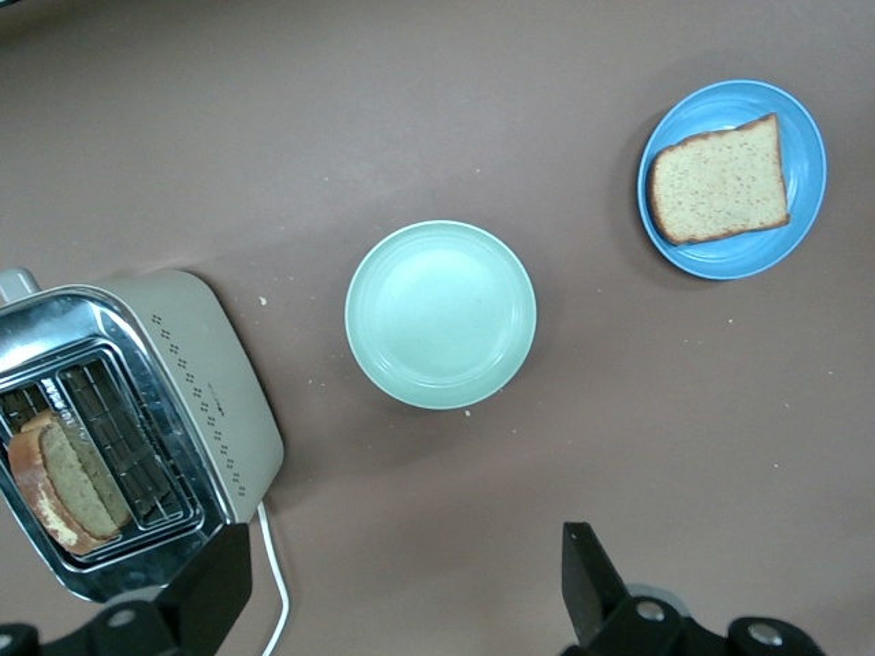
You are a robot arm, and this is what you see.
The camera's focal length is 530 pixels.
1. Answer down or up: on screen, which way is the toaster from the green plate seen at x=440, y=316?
Down.
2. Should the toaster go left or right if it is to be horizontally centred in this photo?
Right.
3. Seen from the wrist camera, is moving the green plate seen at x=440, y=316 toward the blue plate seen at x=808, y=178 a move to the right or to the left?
Right.
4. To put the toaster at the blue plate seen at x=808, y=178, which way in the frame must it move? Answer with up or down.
Up.
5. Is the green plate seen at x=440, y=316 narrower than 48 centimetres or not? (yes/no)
Yes.
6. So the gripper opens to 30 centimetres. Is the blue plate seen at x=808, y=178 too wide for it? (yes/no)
No.
